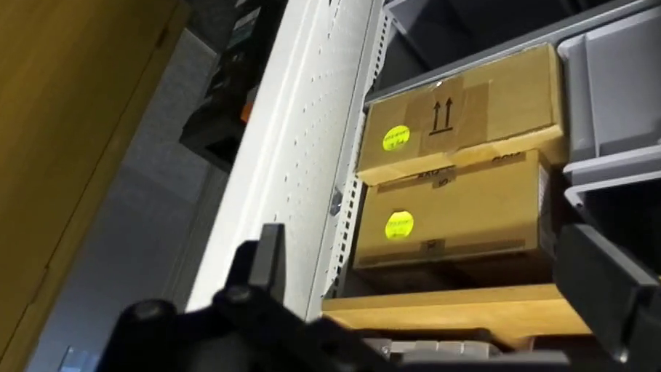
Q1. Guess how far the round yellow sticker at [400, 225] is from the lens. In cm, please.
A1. 97.1 cm

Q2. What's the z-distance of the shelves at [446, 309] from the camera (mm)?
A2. 769 mm

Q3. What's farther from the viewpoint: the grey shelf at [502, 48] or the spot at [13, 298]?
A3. The spot at [13, 298]

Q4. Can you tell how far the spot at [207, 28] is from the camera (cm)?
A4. 203.9 cm

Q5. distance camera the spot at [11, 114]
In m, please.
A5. 1.391 m

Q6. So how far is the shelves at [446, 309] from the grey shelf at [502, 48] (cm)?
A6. 52.0 cm

